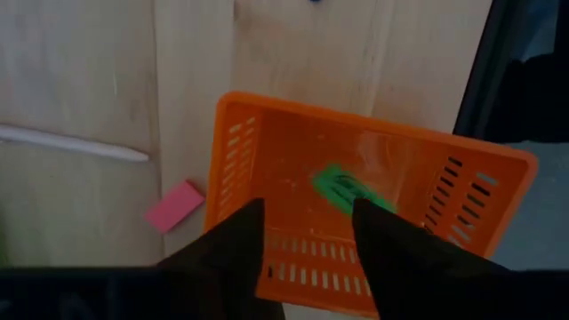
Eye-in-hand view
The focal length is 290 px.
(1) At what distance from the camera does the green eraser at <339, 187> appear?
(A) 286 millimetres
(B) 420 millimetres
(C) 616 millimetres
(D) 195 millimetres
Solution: (D) 195 millimetres
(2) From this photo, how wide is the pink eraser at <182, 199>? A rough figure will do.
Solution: 21 millimetres
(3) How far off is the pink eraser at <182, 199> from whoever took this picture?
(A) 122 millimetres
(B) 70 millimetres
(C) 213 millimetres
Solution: (C) 213 millimetres
